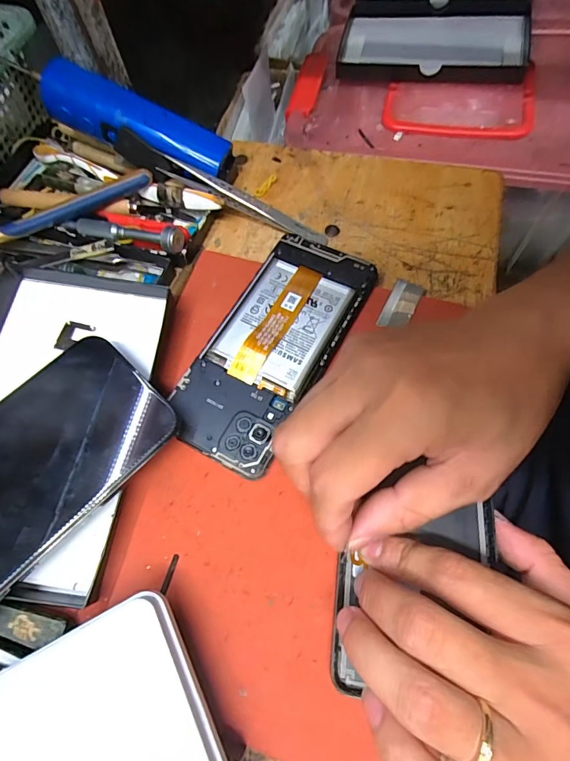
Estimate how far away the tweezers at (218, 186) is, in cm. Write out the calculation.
Edge pixels: (115, 131), (324, 244)
Actual size parallel to the image plane ≈ 17.1 cm
Size in pixels = √((324 − 115)² + (244 − 131)²) = 238 px
Focal length ≈ 410 px
Depth = focal length × actual size ÷ size in pixels = 410 × 17.1 ÷ 238 = 29.5 cm
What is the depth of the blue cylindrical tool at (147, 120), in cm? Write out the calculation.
Edge pixels: (39, 80), (226, 168)
Actual size parallel to the image plane ≈ 14.7 cm
Size in pixels = √((226 − 39)² + (168 − 80)²) = 207 px
Depth = focal length × actual size ÷ size in pixels = 410 × 14.7 ÷ 207 = 29.1 cm
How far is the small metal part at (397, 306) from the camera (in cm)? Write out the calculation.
Edge pixels: (408, 282), (385, 327)
Actual size parallel to the image plane ≈ 3.3 cm
Size in pixels = √((408 − 385)² + (327 − 282)²) = 51 px
Depth = focal length × actual size ÷ size in pixels = 410 × 3.3 ÷ 51 = 26.5 cm
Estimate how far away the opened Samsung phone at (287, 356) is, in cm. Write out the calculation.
Edge pixels: (330, 248), (206, 456)
Actual size parallel to the image plane ≈ 14.9 cm
Size in pixels = √((330 − 206)² + (456 − 248)²) = 242 px
Depth = focal length × actual size ÷ size in pixels = 410 × 14.9 ÷ 242 = 25.2 cm
